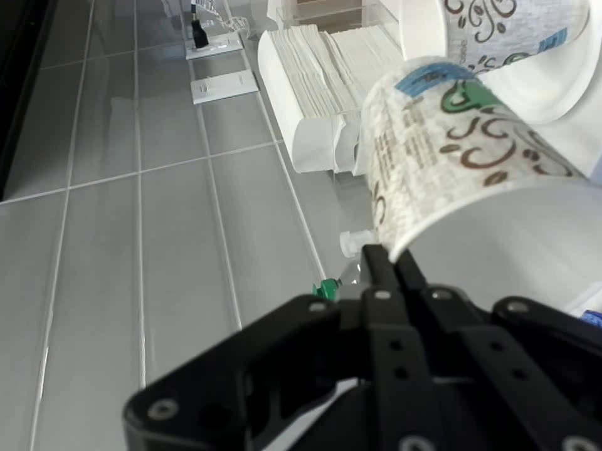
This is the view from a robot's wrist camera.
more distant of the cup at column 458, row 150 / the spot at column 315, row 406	the cup at column 458, row 150
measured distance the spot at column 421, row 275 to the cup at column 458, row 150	45 mm
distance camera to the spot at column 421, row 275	144 mm
